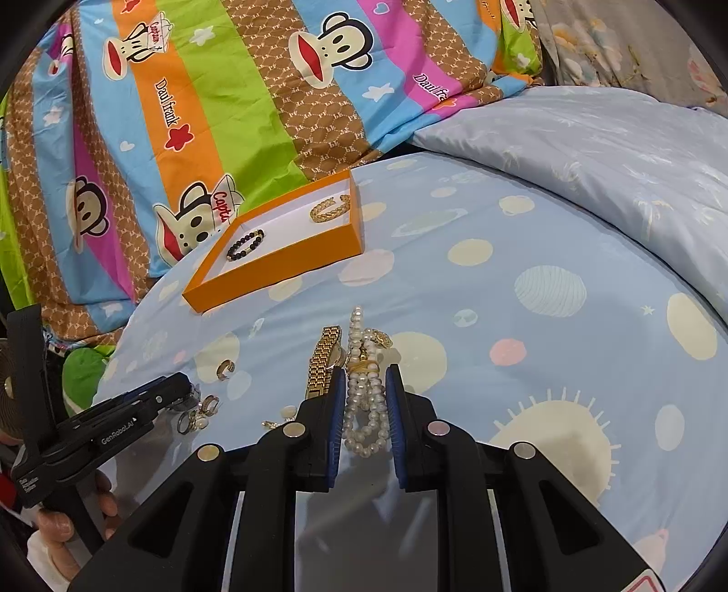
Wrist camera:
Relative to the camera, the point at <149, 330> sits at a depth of 0.32 m.
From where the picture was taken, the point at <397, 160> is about 0.44 m away.
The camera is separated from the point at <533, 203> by 0.22 m.
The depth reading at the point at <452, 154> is 0.36 m.
